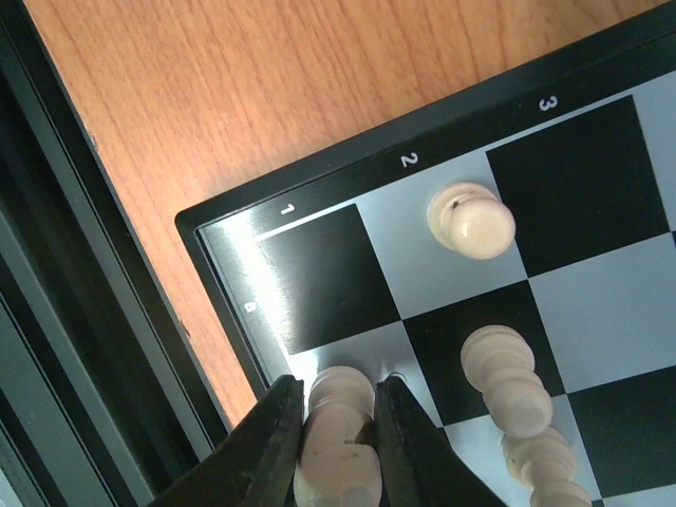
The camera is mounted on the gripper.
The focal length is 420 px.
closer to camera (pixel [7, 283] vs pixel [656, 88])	pixel [656, 88]
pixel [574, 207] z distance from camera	9 cm
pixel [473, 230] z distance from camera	7 cm
